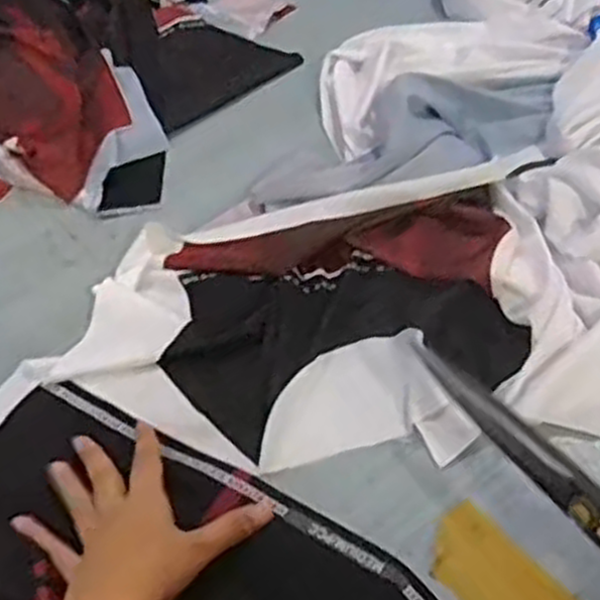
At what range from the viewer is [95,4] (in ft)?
2.77

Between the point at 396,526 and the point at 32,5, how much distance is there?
0.65 m

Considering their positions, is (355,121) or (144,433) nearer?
(144,433)

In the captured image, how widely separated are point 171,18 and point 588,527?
25.68 inches

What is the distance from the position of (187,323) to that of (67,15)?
41.2 cm

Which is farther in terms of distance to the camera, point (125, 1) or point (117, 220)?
point (125, 1)

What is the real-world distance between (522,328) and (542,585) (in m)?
0.17

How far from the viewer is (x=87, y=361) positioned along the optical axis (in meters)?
0.60

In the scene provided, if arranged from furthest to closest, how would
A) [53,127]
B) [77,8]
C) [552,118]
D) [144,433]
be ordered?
1. [77,8]
2. [53,127]
3. [552,118]
4. [144,433]

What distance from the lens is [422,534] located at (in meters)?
0.48

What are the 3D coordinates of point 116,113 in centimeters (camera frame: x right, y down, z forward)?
(-16.7, -17.4, 75.2)

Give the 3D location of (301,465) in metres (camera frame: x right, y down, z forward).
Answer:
(0.002, 0.106, 0.528)

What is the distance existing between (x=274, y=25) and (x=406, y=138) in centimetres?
28.6

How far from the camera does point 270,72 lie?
2.592ft

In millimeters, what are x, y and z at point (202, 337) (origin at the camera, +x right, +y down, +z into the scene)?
(-68, 26, 588)

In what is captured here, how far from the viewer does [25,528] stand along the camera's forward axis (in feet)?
1.66

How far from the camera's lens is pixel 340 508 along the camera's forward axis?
1.659ft

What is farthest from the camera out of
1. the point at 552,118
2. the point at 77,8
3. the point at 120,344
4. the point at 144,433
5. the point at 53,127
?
the point at 77,8

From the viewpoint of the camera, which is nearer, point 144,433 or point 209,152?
point 144,433

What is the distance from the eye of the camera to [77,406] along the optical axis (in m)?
0.58

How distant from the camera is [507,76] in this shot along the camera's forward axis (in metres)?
0.72

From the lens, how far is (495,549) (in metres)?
0.47

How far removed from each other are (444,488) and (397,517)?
0.112ft
